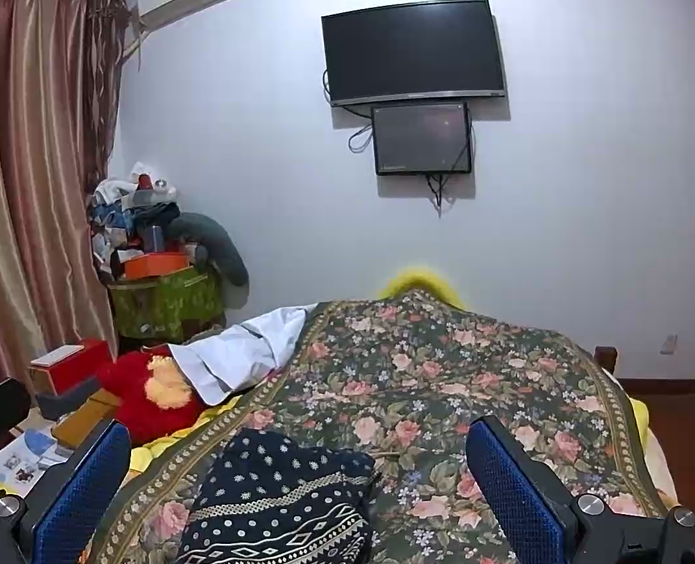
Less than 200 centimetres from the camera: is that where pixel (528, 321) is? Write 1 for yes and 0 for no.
1

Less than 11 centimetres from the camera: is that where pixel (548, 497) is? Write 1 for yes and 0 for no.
1

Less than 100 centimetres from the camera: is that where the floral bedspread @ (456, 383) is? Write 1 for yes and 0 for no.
1

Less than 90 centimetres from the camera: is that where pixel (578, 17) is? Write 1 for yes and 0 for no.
0

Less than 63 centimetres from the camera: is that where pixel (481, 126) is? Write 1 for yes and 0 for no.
0

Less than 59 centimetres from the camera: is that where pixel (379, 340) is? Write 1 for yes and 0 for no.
0

